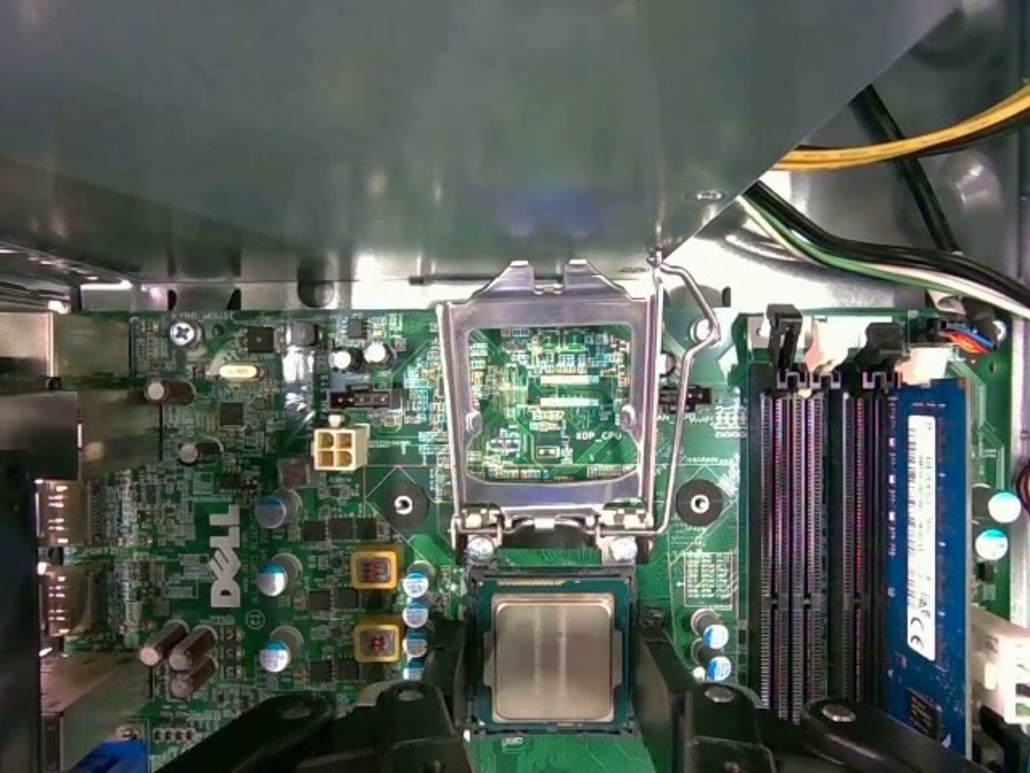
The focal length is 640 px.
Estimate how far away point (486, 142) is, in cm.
7.4
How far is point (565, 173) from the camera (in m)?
0.084
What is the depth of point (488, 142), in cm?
7.4
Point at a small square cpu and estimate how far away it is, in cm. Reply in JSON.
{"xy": [552, 632], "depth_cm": 15.3}
